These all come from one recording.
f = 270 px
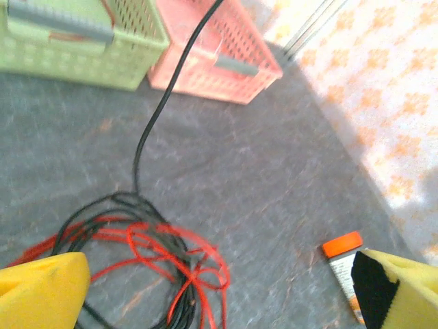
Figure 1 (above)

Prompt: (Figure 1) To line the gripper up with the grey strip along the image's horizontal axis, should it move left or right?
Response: left

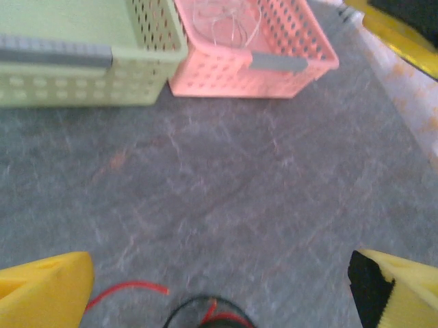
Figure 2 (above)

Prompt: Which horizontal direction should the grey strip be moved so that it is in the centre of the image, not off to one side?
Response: right

